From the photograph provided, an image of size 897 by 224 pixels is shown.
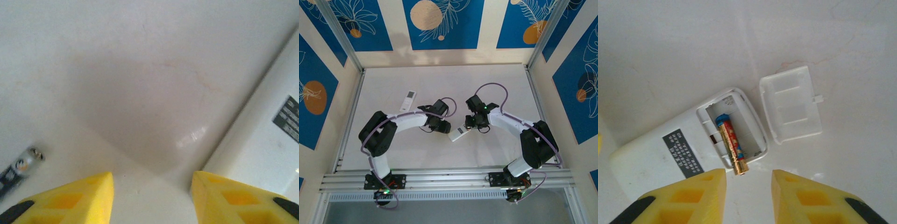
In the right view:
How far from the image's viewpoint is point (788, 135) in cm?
13.4

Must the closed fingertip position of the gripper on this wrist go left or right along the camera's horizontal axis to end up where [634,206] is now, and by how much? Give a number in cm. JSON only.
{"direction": "left", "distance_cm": 3.7}

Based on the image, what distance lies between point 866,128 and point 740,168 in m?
0.090

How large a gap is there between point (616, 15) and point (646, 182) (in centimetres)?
13.3

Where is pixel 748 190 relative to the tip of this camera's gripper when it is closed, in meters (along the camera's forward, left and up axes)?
(0.057, 0.000, -0.031)

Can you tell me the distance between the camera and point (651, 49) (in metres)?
0.141

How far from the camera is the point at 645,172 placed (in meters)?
0.146

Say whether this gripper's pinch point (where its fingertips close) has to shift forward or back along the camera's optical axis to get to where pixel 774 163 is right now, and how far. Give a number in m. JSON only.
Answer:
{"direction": "forward", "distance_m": 0.047}

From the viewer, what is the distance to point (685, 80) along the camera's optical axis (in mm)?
141

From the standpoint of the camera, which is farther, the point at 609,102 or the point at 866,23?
the point at 609,102

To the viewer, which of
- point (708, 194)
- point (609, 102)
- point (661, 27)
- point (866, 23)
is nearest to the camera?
point (708, 194)

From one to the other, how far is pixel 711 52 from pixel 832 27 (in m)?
0.083

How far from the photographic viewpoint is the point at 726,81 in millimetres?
135

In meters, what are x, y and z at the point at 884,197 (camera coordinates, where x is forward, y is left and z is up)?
(0.130, -0.099, -0.061)

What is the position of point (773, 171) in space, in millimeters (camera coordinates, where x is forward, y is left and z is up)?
(87, -13, -28)

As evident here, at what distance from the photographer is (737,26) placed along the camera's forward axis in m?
0.126

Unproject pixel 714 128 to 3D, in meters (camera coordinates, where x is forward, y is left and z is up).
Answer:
(0.129, 0.022, -0.011)

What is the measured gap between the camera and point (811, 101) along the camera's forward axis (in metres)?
0.127

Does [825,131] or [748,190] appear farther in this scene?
[748,190]

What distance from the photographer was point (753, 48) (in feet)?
0.416

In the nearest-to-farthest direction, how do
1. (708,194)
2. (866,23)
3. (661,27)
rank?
1. (708,194)
2. (866,23)
3. (661,27)

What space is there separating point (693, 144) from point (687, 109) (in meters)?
0.031

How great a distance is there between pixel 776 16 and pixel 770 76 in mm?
39

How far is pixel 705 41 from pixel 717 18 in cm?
1.7

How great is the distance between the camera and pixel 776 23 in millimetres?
121

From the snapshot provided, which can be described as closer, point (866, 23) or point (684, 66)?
point (866, 23)

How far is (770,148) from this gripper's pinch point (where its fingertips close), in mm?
49
